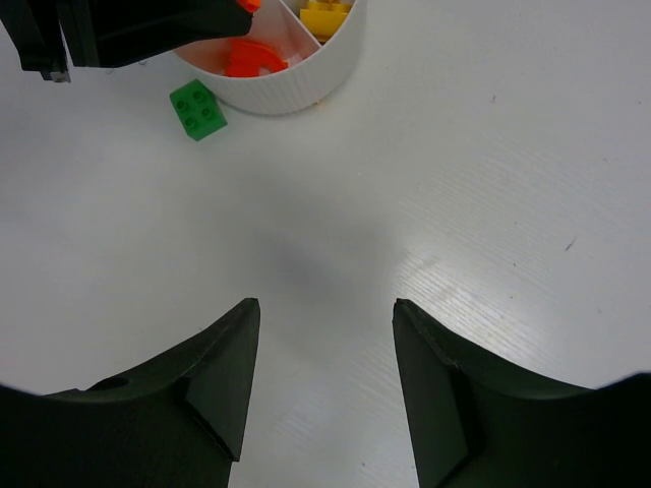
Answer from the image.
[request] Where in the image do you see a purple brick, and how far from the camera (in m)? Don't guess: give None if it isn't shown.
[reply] None
[request] Estimate the camera's range to the point at (77,184). Measure in m. Roughly is fine. Number only.
[reply] 0.36
[request] Compute the depth of the white table located at (488,203) in camera coordinates. Measure in m. Roughly is fine. Number only. Don't guess: give None if it isn't shown.
[reply] 0.32
[request] At which pixel can you see the green plastic four-stud brick, and how far away, in m? Don't guess: give None if it isn't shown.
[reply] (198,111), 0.33 m
